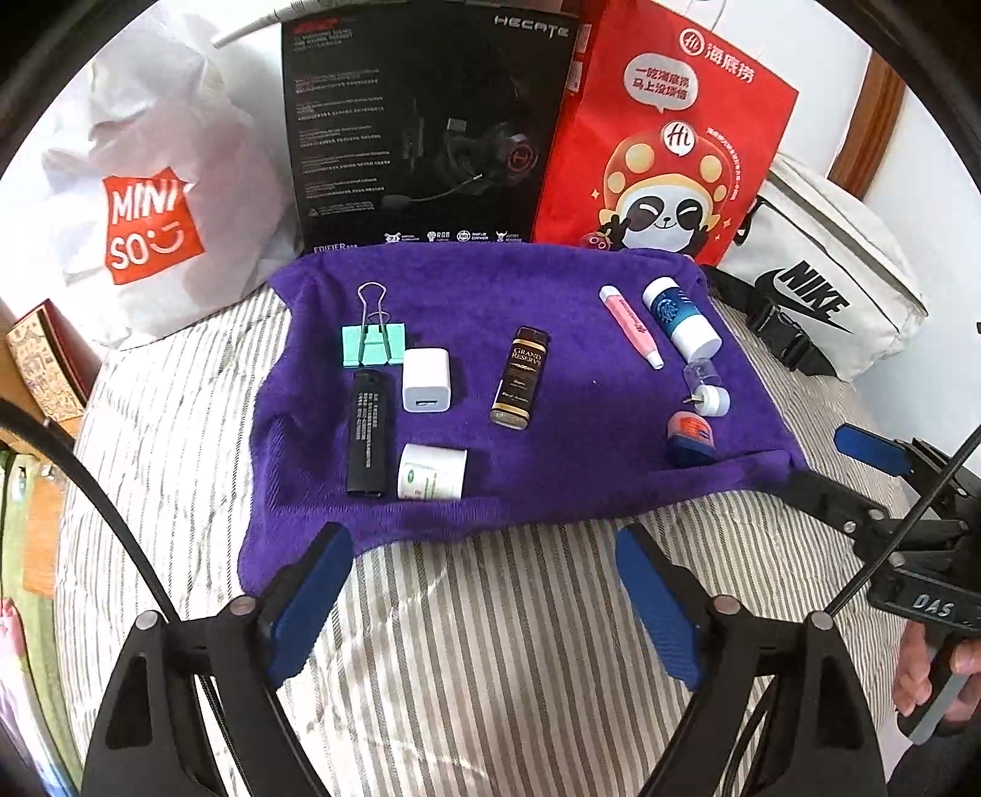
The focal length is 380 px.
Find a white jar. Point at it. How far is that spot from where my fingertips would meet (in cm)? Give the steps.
Where the fingertips would meet: pixel (483, 523), depth ~ 13.1 cm
White jar: pixel (431, 472), depth ~ 17.5 cm
Ahead = object depth - fingertip depth = 17.5 - 13.1 = 4.4 cm
Right of the fingertips ~ -2.5 cm
Down from the fingertips ~ -1.2 cm
Total distance = sqrt(ahead**2 + right**2 + down**2) = sqrt(4.4**2 + (-2.5)**2 + (-1.2)**2) = 5.2 cm
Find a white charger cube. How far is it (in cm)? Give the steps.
Location: (427, 381)
Opposite edges: (427, 347), (427, 412)
Size in pixels = 412 - 347 = 65 px
Real size ~ 3.8 cm
Depth = focal length * real size / size in pixels = 380 * 3.8 / 65 = 22.2 cm
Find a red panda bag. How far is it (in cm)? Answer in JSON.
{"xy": [663, 141], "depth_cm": 22.2}
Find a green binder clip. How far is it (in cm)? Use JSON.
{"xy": [373, 344], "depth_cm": 23.1}
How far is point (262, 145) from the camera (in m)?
0.180
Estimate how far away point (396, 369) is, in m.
0.237
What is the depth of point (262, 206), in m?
0.219
